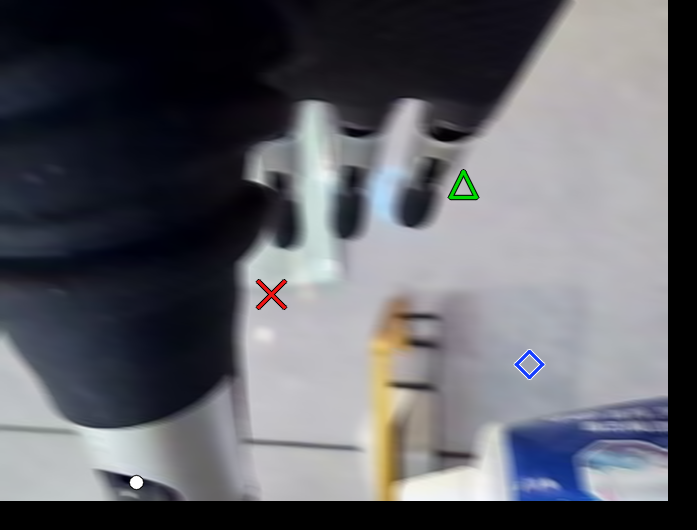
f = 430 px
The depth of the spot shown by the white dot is 7.1 cm.
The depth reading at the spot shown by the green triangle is 41.3 cm.
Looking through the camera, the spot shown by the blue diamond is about 43.9 cm away.
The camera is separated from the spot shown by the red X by 50.2 cm.
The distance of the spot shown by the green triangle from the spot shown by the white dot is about 38.8 cm.
